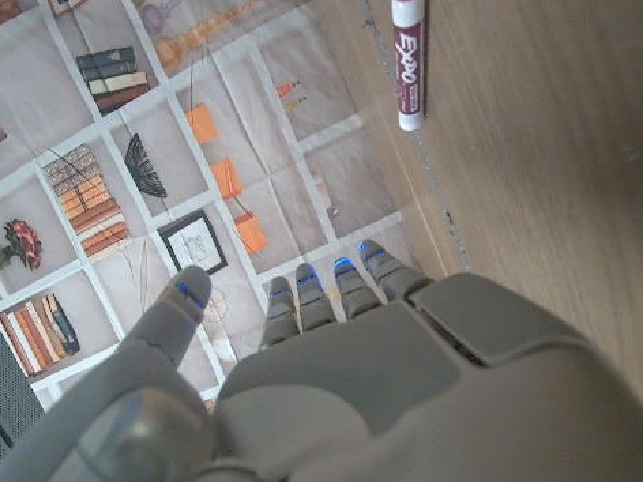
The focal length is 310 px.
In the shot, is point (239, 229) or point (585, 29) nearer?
point (585, 29)

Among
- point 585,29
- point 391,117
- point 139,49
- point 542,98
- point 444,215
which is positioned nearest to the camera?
point 585,29

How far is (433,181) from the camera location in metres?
0.279

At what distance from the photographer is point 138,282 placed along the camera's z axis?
559 millimetres

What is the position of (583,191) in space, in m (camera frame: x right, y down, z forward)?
(0.095, -0.016, 0.115)

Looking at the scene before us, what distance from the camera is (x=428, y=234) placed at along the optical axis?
38.9cm

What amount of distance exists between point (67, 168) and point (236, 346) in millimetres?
428

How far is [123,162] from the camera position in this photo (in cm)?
53.2

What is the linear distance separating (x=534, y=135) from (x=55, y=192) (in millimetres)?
716

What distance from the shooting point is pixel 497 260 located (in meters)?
0.215

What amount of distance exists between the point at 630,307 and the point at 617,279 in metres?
0.010

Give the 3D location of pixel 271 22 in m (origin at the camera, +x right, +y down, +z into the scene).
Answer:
(-0.080, -0.321, 0.492)

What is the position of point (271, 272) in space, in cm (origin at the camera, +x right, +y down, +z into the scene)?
(-9.1, 5.4, 54.6)

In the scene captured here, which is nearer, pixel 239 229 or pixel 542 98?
pixel 542 98

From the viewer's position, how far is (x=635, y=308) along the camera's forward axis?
0.375 ft

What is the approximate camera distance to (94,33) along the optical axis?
51.0 centimetres

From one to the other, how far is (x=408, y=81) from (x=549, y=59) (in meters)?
0.099

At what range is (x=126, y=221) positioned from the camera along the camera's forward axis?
0.545 metres

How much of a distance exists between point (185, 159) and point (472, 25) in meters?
0.495

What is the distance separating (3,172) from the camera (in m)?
0.551

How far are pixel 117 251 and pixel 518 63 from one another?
2.076ft

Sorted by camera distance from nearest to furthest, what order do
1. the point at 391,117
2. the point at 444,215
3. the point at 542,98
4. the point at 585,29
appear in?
the point at 585,29 → the point at 542,98 → the point at 444,215 → the point at 391,117

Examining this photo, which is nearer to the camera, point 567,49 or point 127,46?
point 567,49
